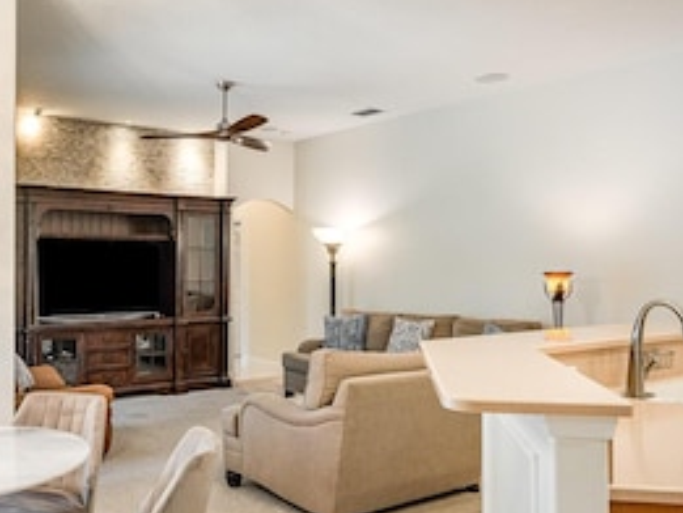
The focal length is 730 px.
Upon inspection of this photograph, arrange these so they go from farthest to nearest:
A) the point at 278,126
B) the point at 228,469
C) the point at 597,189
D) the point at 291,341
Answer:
the point at 291,341
the point at 278,126
the point at 597,189
the point at 228,469

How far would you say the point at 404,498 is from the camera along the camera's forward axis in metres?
4.02

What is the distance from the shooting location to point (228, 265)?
8.09 metres

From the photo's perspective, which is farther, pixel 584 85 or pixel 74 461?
pixel 584 85

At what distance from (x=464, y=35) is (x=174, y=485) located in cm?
379

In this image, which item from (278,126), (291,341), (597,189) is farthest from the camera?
(291,341)

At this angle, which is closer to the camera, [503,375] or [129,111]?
[503,375]

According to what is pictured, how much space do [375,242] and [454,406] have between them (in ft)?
20.2

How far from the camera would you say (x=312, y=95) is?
255 inches

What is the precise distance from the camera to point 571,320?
6128mm

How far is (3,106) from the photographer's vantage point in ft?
10.7

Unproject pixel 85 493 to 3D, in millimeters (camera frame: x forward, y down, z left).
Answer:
(2711, 916, 1001)

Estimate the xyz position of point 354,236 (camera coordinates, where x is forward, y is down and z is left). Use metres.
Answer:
(7.98, -0.21, -0.09)

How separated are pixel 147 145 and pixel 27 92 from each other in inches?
65.8

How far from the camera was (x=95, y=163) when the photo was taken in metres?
7.19

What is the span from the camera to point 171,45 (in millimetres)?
4915

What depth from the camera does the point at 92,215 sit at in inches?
288

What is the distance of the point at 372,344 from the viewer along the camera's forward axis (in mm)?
7169

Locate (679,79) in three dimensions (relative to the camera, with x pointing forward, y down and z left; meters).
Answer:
(5.45, -1.24, -2.32)

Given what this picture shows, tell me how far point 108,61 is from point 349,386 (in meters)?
3.13

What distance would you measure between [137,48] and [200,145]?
3.00 meters

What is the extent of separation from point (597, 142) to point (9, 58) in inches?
173

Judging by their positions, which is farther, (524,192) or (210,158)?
(210,158)
